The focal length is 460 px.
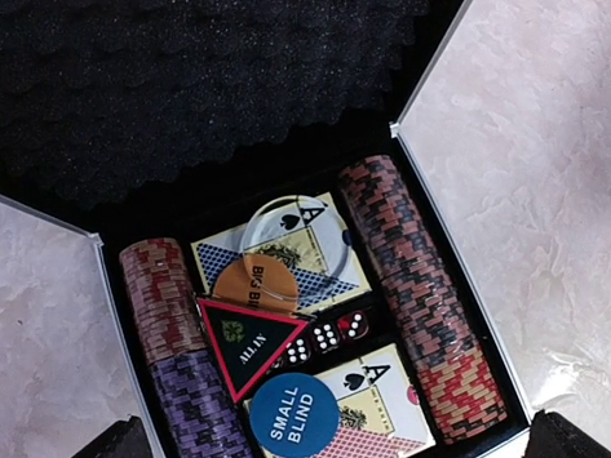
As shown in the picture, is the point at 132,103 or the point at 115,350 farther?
the point at 115,350

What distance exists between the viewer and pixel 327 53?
188 millimetres

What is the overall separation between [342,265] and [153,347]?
0.12 metres

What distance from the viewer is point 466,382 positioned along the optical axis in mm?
222

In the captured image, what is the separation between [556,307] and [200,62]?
0.27 meters

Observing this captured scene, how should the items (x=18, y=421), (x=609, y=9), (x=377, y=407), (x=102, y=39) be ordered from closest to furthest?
1. (x=102, y=39)
2. (x=377, y=407)
3. (x=18, y=421)
4. (x=609, y=9)

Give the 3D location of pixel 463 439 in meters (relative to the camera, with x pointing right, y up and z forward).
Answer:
(0.085, -0.116, 0.222)

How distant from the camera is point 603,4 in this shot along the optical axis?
369mm

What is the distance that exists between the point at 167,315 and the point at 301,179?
4.35 inches

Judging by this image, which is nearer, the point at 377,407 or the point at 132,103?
the point at 132,103

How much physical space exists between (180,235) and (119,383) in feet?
0.35

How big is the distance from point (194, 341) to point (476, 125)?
0.811 ft

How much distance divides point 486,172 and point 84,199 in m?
0.26

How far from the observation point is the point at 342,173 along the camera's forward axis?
0.882 ft

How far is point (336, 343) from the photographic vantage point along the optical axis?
25.3 centimetres

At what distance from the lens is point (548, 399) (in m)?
0.26

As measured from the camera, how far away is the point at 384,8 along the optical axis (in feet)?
0.56

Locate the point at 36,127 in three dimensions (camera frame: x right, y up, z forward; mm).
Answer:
(-105, 39, 154)

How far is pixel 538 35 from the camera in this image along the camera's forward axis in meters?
0.35

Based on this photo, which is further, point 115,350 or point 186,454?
point 115,350

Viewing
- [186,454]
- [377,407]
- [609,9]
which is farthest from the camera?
[609,9]

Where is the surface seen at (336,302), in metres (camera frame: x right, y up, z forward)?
(0.017, -0.042, 0.256)

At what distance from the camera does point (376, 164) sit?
10.28 inches
